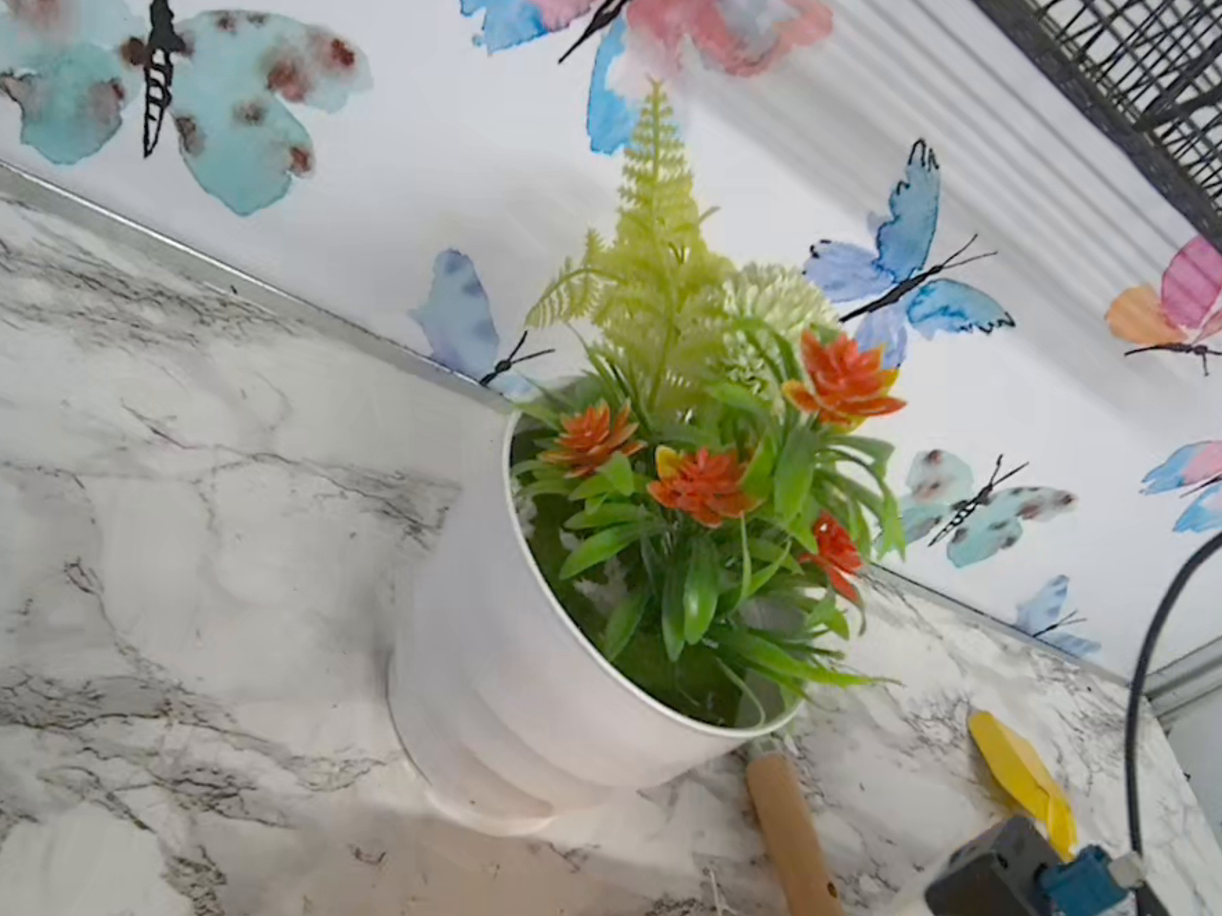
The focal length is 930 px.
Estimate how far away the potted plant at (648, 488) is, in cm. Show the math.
Physical size ≈ 11.5 cm
Opposite edges: (505, 428), (855, 575)
Size in pixels = √((855 − 505)² + (575 − 428)²) = 380 px
Distance = focal length × physical size ÷ size in pixels = 930 × 11.5 ÷ 380 = 28.1 cm
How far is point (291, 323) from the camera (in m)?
0.430
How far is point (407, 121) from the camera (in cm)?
41.1
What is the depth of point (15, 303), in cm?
34.7
